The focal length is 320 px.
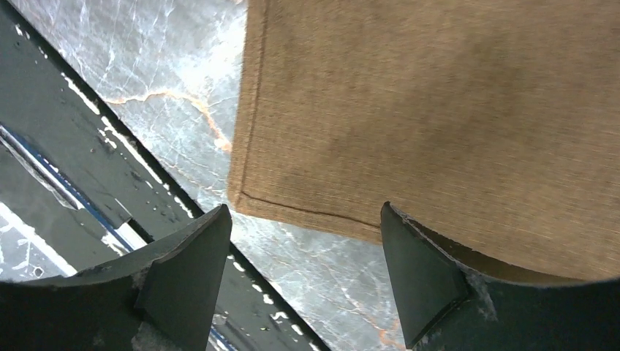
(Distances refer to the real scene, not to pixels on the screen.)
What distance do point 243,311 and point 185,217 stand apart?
8.5 cm

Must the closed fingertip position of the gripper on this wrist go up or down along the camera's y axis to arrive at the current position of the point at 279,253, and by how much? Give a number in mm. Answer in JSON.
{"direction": "down", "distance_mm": 35}

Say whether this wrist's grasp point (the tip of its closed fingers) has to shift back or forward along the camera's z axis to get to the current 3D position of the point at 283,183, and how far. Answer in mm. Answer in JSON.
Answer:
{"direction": "forward", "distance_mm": 45}

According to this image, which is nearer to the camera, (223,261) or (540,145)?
(223,261)

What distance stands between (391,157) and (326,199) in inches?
1.82

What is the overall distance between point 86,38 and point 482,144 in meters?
0.231

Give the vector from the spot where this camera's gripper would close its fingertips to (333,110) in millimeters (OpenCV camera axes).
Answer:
(15, -53, 26)

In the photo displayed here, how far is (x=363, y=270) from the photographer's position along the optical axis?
210 millimetres

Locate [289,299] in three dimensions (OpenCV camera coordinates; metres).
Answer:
(-0.014, 0.089, 0.228)

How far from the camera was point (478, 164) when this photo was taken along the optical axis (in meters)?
0.174

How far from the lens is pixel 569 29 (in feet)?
0.479

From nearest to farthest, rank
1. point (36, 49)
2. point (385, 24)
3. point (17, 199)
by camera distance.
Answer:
point (385, 24) → point (36, 49) → point (17, 199)

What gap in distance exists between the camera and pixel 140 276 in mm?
71

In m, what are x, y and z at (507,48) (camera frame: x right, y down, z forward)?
(0.097, -0.062, 0.152)

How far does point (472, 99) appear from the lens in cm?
16.3

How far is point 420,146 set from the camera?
0.175 m

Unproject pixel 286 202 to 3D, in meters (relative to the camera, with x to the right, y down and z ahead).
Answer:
(-0.013, 0.016, 0.199)

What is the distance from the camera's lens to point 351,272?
21.2 centimetres

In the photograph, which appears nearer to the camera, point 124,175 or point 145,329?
point 145,329

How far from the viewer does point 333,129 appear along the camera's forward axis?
7.04 inches

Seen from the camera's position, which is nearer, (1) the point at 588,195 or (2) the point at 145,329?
(2) the point at 145,329

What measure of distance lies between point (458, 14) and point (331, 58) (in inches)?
2.51

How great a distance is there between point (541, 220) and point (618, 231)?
1.60 inches

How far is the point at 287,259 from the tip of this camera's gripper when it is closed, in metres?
0.078

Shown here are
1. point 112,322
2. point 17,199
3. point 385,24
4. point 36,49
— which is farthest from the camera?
point 17,199

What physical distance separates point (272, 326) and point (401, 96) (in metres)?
0.188

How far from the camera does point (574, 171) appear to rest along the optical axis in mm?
168
